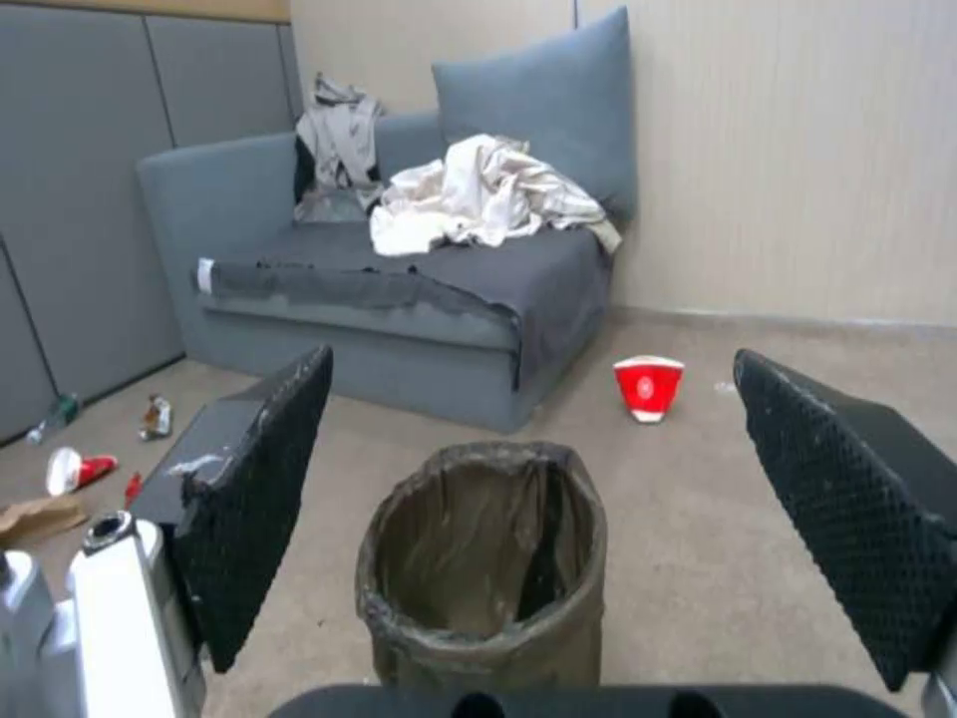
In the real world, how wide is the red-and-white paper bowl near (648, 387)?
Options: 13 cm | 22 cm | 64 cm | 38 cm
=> 13 cm
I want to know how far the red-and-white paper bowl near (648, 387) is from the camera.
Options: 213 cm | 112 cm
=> 112 cm
